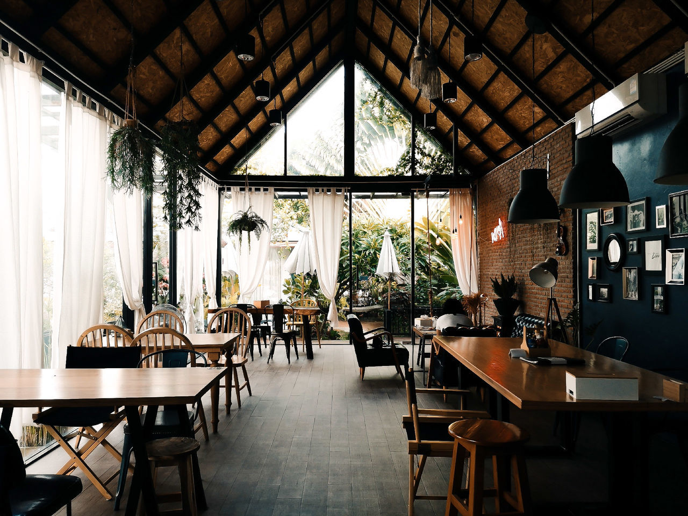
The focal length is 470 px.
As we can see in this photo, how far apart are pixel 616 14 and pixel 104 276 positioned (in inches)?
230

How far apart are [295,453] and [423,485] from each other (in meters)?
1.07

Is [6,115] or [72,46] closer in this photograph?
[6,115]

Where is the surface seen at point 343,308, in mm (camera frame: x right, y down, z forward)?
(-6, 1080, 10055)

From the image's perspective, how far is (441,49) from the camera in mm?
7473

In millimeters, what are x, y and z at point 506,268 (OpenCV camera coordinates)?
(2710, 175, 7906)

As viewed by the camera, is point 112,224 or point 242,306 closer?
point 112,224

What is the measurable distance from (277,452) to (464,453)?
1.82 meters

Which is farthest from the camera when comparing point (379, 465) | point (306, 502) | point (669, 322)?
point (669, 322)

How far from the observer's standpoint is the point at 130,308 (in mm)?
5484

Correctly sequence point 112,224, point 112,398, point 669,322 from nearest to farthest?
1. point 112,398
2. point 669,322
3. point 112,224

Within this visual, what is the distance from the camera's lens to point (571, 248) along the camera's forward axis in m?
5.83

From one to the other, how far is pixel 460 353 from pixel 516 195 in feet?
4.57

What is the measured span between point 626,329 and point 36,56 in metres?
5.98

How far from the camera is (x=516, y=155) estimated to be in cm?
762

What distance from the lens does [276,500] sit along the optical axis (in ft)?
9.63

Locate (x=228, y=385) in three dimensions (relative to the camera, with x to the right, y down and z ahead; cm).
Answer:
(-119, 131, 486)

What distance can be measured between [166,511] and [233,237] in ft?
23.5

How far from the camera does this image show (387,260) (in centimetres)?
920

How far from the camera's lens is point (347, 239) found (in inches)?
417

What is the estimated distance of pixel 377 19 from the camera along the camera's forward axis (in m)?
8.08

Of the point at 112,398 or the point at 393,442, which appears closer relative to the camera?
the point at 112,398

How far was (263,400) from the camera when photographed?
5.27m
